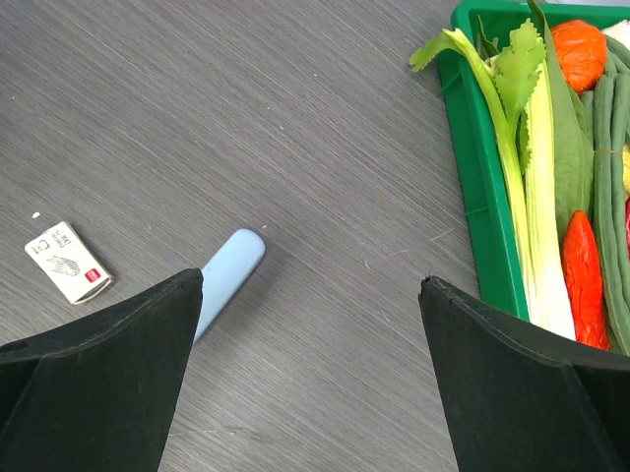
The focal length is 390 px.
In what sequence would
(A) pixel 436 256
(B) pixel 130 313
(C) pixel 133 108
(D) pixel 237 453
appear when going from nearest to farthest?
(B) pixel 130 313, (D) pixel 237 453, (C) pixel 133 108, (A) pixel 436 256

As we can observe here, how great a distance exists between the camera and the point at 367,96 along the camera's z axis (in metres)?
0.368

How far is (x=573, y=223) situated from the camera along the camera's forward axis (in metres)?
0.302

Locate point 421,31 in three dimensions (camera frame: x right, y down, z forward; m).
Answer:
(0.108, -0.210, 0.394)

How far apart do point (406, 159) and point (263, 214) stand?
0.481 feet

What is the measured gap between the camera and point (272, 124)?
34.3 centimetres

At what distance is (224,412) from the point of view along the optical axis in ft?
0.977

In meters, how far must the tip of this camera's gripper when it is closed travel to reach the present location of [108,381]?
0.079

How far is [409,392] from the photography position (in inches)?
13.11

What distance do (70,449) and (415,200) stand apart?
0.331 m

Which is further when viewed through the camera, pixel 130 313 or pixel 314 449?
pixel 314 449

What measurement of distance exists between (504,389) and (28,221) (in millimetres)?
332

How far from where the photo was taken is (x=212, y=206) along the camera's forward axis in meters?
0.320

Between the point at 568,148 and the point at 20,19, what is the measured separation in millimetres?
458

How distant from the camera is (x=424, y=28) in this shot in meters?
0.396

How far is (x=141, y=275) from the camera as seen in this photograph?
0.299m

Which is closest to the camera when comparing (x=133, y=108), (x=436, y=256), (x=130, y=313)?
(x=130, y=313)

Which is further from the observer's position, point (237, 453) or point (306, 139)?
point (306, 139)

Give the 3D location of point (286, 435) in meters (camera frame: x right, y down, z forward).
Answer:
(-0.024, 0.159, 0.305)

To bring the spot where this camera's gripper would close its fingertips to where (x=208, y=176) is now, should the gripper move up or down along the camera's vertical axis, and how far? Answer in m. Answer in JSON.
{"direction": "up", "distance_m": 0.068}

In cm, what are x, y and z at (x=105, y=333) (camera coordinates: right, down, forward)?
(-4.7, 2.2, 8.6)

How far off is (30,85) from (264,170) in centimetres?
19.5

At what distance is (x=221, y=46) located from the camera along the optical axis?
343mm

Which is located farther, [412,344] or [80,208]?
[412,344]

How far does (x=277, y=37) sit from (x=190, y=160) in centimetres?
14.4

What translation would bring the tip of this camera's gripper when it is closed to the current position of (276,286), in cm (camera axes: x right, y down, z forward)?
(-3.1, 2.5, 17.2)

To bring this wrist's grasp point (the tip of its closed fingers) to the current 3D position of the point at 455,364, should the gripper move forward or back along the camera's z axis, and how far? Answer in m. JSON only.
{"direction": "back", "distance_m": 0.038}
